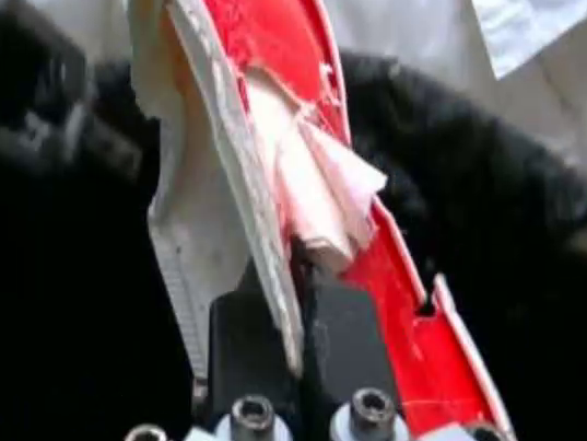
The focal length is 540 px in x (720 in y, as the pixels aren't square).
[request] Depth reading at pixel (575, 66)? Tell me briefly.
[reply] About 66.7 cm from the camera.
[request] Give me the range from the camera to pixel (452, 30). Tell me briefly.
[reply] Maybe 66.7 cm.
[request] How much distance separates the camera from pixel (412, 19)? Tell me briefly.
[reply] Close to 66.0 cm.
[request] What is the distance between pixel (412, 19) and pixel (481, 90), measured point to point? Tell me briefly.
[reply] The distance is about 10.5 cm.
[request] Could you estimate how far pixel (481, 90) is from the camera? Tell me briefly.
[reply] That's 67.9 cm.
